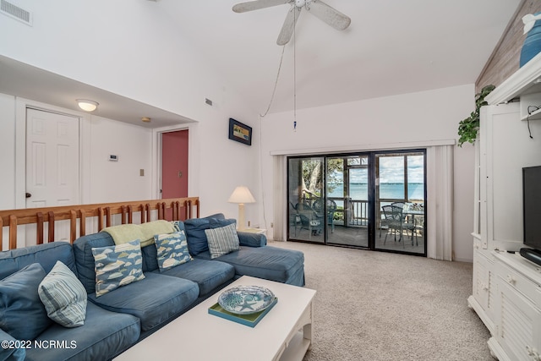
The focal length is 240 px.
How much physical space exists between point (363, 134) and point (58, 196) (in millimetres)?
4628

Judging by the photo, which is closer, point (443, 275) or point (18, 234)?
point (18, 234)

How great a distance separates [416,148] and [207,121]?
3494 mm

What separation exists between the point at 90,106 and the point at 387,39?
146 inches

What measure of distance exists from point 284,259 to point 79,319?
67.7 inches

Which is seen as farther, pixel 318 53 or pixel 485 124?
pixel 318 53

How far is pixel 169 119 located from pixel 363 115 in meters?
3.30

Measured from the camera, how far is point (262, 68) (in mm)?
3840

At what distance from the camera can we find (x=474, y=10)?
256cm

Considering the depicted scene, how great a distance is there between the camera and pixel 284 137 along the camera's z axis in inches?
196

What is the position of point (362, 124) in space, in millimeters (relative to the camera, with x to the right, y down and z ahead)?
(1668, -1015, 4293)

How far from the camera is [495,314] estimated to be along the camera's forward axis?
1763 millimetres

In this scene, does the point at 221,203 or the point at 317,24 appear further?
the point at 221,203

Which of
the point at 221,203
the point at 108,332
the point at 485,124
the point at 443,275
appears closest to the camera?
the point at 108,332

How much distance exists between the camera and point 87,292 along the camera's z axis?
1865mm

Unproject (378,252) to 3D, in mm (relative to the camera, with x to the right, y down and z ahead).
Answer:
(1930, 1286, 4227)

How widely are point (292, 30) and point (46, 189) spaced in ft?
11.0

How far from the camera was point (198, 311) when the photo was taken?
157 centimetres

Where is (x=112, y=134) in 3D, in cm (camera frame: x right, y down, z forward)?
(-234, -68, 351)

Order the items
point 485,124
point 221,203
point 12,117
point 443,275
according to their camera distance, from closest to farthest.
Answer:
point 485,124 → point 12,117 → point 443,275 → point 221,203

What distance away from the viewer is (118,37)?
2.52 m

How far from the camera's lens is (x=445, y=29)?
2.80 m

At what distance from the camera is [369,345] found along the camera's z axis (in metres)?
1.83
